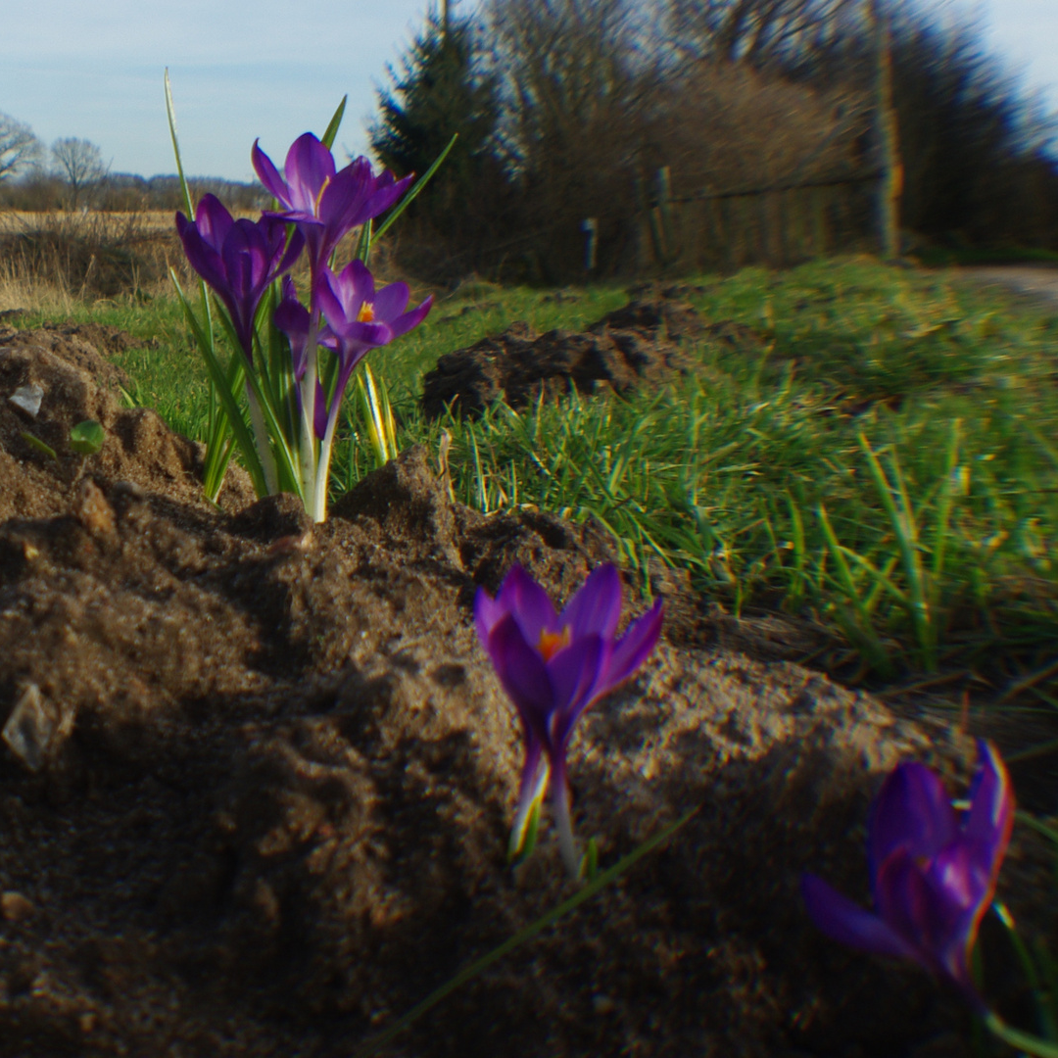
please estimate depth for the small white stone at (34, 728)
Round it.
roughly 32 centimetres
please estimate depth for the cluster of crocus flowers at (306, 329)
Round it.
roughly 40 centimetres
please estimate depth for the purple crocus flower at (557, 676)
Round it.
roughly 27 centimetres
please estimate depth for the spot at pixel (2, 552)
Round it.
roughly 36 centimetres
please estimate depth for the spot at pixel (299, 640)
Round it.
roughly 36 centimetres
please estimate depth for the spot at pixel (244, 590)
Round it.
roughly 37 centimetres
